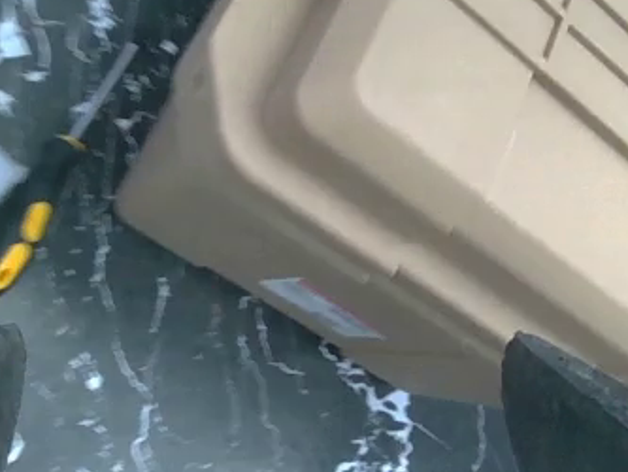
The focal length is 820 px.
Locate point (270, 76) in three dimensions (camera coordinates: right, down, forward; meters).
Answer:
(-0.012, -0.045, 0.231)

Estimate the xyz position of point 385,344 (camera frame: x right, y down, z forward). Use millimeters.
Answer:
(30, 47, 351)

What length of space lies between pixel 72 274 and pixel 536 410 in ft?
0.96

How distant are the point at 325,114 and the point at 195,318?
0.22m

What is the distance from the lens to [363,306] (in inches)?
12.03

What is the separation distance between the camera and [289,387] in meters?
0.43

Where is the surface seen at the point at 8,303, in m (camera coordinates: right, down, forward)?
(-0.140, 0.031, 0.365)

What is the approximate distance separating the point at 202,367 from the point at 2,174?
14.0 cm

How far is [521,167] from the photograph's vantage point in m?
0.24

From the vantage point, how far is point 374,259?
0.793ft

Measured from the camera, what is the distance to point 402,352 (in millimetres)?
352

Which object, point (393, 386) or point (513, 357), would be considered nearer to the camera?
point (513, 357)

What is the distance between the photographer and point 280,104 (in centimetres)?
22.1

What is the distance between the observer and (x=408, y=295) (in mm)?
262

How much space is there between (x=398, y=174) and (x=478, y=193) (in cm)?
2.4

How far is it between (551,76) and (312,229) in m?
0.08

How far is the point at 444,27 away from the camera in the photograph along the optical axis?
0.756 ft

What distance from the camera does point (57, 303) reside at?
37.7cm

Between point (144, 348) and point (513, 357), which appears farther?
point (144, 348)

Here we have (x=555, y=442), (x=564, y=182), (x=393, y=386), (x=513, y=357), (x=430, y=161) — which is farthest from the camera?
(x=393, y=386)

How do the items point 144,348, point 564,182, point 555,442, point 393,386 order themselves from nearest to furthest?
point 555,442 < point 564,182 < point 144,348 < point 393,386

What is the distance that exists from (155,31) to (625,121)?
0.819 feet
